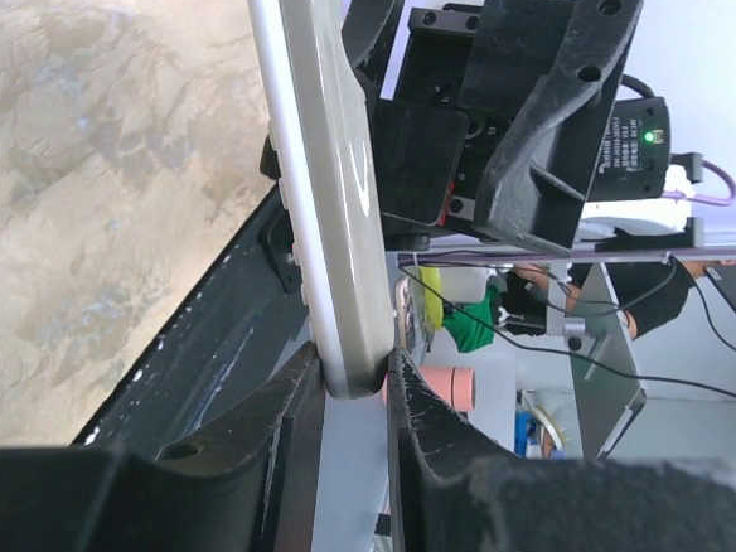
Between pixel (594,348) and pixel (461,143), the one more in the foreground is pixel (461,143).
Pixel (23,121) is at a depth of 8.8 inches.
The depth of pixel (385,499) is 29.5 inches.
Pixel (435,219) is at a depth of 8.1 inches.
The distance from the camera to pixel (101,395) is 10.4 inches.
